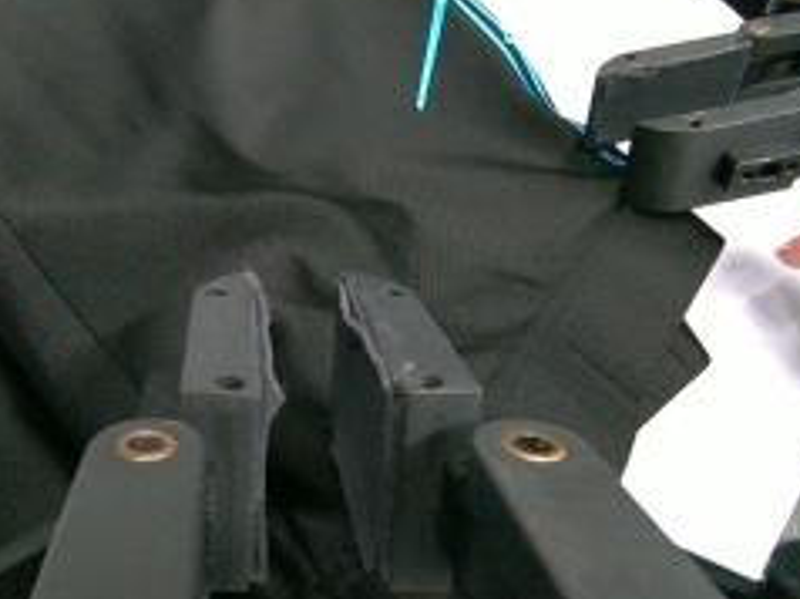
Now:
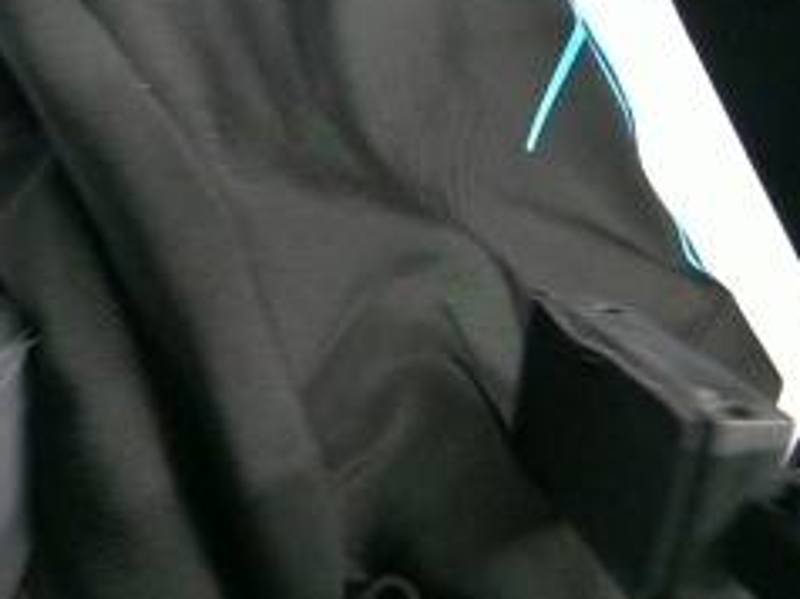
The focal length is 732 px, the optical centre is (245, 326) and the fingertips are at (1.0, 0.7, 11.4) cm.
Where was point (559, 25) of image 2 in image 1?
out of view
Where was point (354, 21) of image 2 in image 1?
[225, 49]
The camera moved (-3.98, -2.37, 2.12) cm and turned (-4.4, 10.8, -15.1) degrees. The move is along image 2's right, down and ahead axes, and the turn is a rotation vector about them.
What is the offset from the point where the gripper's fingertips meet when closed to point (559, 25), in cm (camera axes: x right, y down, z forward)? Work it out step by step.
Same point in image 1: out of view, so can't triangulate
Estimated depth ≈ 20.6 cm
Right of the camera = (x - centre x) · depth / focal length = (559 - 245) · 20.6 / 732 = 8.8 cm
Down from the camera = (y - centre y) · depth / focal length = (25 - 326) · 20.6 / 732 = -8.5 cm
Offset = (right, down, depth) - fingertips = (8.8, -8.5, 20.6) - (1.0, 0.7, 11.4) = (7.8, -9.2, 9.2) cm
If I closed now, would that point be between the fingertips? no
